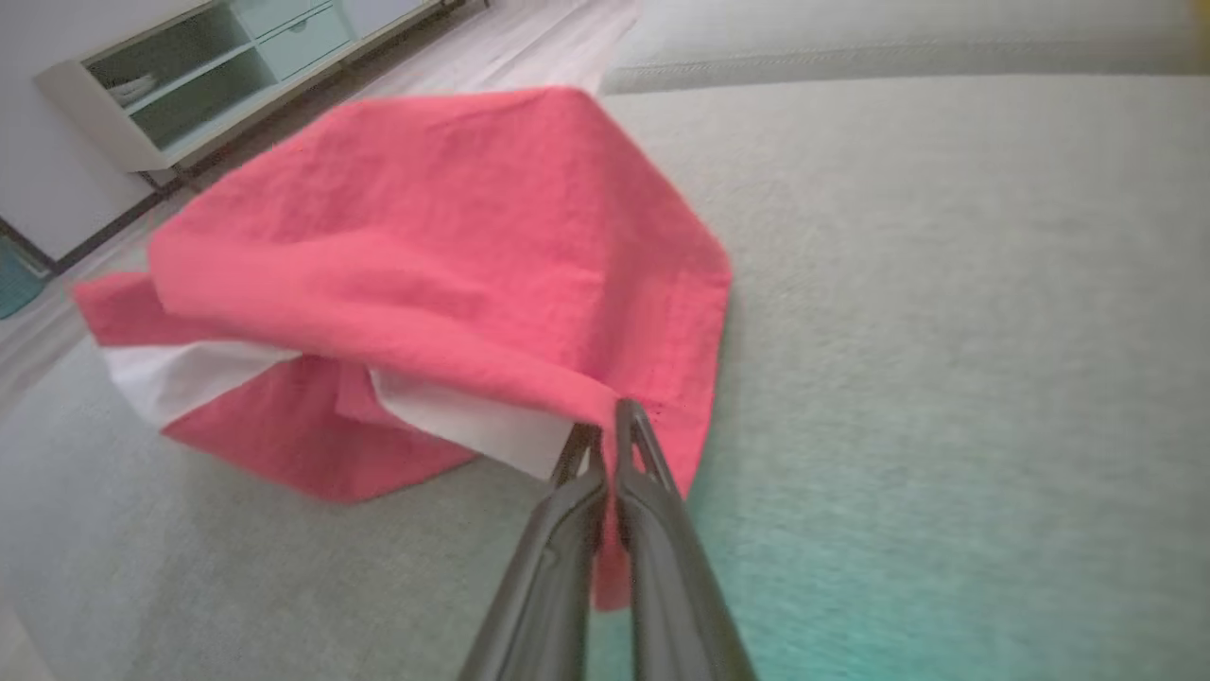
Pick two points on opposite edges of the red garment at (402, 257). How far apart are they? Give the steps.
True size ~ 12.5 cm
Opposite edges: (398, 99), (408, 484)
Size in pixels = sqrt((408 - 398)**2 + (484 - 99)**2) = 385 px
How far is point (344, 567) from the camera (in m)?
0.155
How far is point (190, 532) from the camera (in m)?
0.187
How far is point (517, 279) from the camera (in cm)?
12.9
